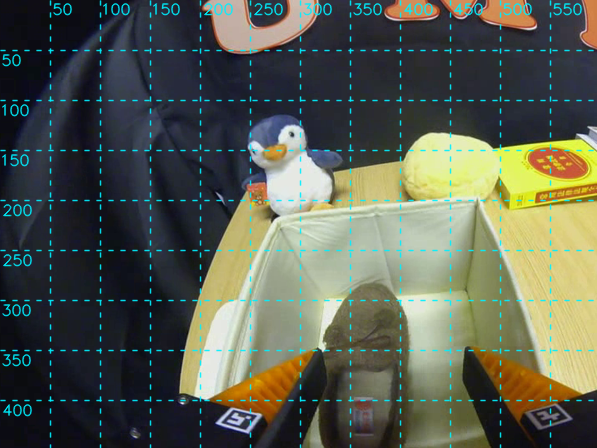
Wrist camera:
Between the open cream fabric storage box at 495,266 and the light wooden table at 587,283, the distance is 248 mm.
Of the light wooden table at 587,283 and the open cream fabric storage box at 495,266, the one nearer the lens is the open cream fabric storage box.
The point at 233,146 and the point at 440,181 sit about 666 mm from each other.
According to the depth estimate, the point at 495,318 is 165 mm from the camera.
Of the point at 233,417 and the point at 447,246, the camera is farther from the point at 447,246.
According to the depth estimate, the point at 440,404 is 192 mm from the camera.
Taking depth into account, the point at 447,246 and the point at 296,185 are 294 mm apart.
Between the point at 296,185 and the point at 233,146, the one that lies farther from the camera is the point at 233,146.
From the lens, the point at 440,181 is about 362 mm away.
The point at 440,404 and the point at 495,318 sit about 130 mm from each other.
